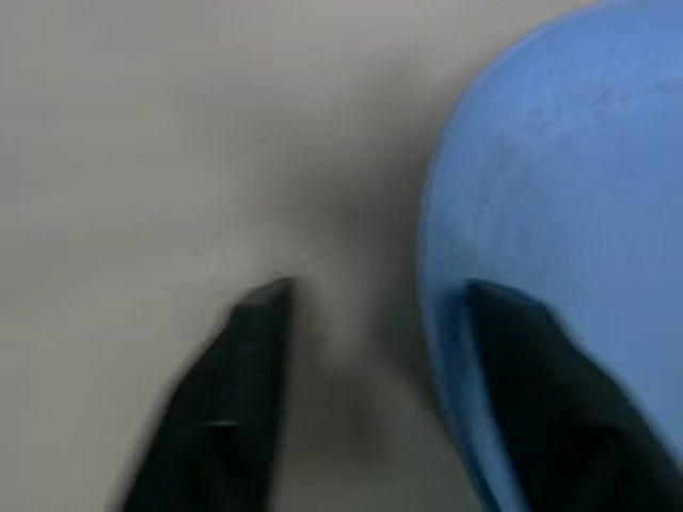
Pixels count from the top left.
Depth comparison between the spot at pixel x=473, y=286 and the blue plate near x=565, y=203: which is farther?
Probably the blue plate near x=565, y=203.

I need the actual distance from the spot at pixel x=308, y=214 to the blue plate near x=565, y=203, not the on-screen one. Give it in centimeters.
Estimated: 7.4 centimeters.

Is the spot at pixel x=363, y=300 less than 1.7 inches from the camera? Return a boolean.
false

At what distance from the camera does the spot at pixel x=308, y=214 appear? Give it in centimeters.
It's about 11.5 centimeters away.

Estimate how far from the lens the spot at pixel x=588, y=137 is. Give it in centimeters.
Looks like 12.7 centimeters.

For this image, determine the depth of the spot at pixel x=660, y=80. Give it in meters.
It's about 0.132 meters away.

